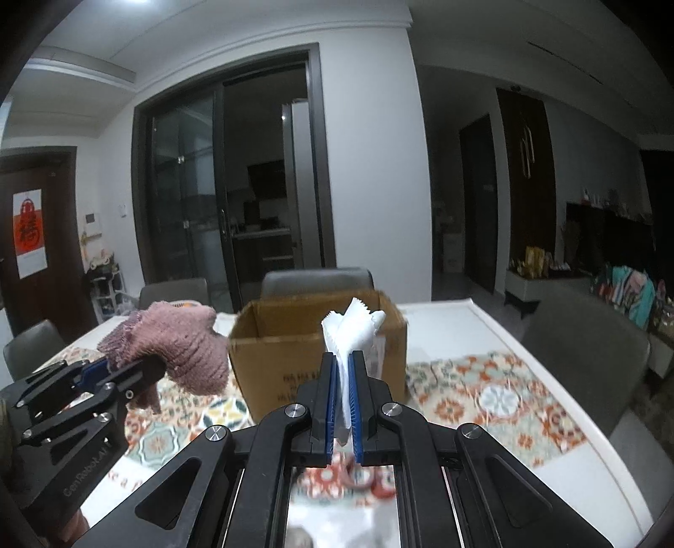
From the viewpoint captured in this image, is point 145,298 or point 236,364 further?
point 145,298

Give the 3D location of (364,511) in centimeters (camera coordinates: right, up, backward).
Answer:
(2.5, -24.1, -20.6)

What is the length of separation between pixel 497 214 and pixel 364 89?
197.2cm

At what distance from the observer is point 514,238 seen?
212.6 centimetres

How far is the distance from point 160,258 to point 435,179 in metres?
3.405

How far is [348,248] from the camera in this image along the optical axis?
1.523 meters

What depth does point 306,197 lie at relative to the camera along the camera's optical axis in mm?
1584

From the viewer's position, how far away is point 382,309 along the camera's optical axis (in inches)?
16.76

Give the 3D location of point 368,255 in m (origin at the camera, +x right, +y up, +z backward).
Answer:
(0.163, 0.205, -1.531)

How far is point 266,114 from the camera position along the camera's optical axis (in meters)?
2.659

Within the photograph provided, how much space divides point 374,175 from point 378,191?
98 mm

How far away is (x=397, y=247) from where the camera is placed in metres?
1.506

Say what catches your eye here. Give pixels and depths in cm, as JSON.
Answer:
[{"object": "purple cloth", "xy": [177, 342], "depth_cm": 13.4}, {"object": "white zigzag-edged cloth", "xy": [351, 329], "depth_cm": 13.8}, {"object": "box", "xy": [286, 363], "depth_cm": 31.1}]

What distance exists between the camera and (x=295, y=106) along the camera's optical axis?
1.449m

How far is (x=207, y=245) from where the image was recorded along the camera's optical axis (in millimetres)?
1679

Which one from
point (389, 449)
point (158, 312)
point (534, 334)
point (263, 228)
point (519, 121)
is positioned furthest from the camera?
point (263, 228)

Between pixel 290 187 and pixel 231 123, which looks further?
pixel 231 123

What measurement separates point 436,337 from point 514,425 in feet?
0.967
